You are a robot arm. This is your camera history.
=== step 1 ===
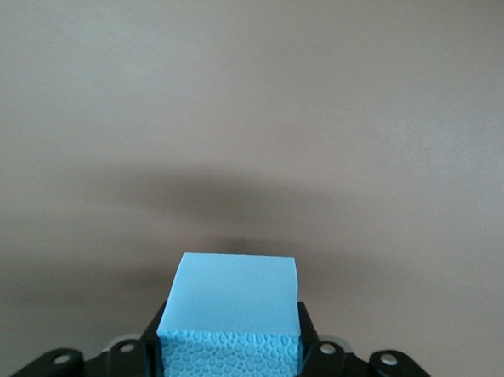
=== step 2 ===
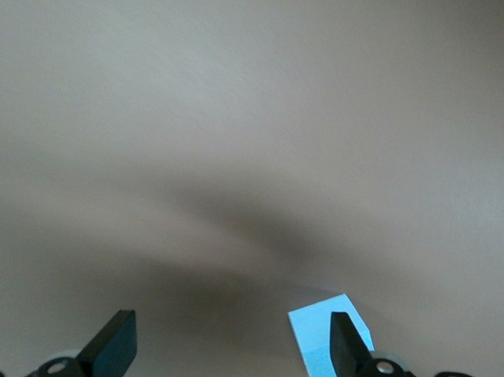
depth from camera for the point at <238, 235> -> 0.277 m
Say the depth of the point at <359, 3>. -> 0.256 m
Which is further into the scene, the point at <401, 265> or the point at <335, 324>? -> the point at <401, 265>
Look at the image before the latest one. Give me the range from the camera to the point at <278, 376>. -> 0.128 m
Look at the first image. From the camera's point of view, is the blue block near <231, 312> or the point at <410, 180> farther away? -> the point at <410, 180>
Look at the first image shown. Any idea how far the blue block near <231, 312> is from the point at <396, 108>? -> 0.212 m
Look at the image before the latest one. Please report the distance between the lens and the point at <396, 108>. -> 0.262 m
